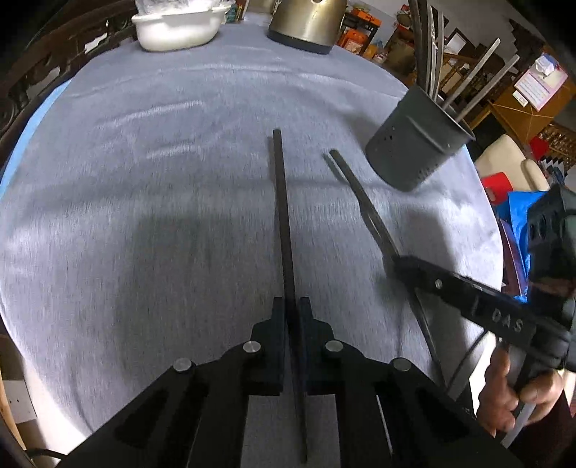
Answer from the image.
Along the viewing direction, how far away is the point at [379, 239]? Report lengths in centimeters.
17.7
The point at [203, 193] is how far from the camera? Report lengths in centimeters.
14.6
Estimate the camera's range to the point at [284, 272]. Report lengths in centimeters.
14.2
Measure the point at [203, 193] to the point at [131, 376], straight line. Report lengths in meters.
0.132
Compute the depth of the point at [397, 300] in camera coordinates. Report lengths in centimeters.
16.0
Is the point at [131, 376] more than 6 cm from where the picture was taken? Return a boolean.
true
